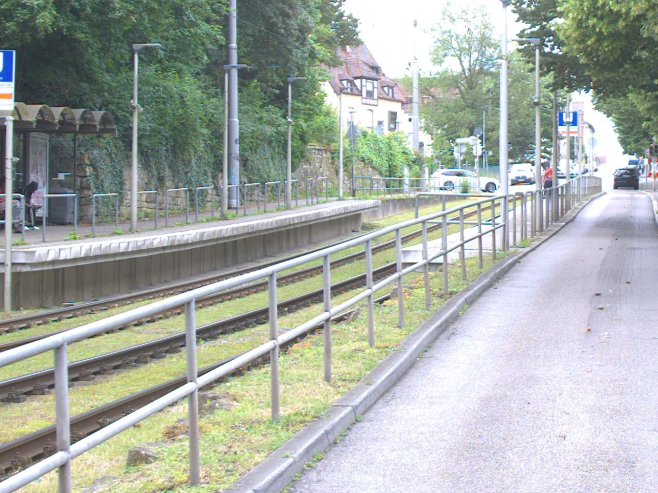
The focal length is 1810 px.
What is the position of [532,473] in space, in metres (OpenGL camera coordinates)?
(1.09, -1.21, -9.68)

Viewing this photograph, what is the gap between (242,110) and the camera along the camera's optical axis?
61.1 m

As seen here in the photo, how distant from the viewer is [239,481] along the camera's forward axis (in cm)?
909

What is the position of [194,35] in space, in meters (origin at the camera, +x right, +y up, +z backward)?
(-4.15, 6.48, -55.93)

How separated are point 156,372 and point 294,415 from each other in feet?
33.0

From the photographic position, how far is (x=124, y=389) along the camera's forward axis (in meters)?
18.9

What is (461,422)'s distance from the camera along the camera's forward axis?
11438 mm

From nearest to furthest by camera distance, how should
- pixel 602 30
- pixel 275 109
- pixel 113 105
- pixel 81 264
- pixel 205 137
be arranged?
1. pixel 81 264
2. pixel 602 30
3. pixel 113 105
4. pixel 205 137
5. pixel 275 109

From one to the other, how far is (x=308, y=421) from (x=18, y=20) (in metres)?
29.0

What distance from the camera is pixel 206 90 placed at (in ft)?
183

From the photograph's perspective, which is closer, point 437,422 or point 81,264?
point 437,422

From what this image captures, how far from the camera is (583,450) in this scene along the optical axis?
10369 millimetres

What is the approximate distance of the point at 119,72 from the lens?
4768cm

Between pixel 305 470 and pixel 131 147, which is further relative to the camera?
pixel 131 147

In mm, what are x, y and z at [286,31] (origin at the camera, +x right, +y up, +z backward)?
(-1417, 7209, -61132)

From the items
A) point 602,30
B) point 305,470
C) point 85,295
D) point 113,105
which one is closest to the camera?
point 305,470

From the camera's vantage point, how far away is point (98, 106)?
4773 centimetres

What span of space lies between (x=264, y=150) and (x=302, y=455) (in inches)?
2006

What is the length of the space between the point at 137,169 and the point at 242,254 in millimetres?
3775

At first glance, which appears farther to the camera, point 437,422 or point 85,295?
point 85,295

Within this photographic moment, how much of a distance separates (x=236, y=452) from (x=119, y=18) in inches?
1356

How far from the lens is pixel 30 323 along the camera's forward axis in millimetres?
28397

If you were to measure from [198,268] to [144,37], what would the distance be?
837 cm
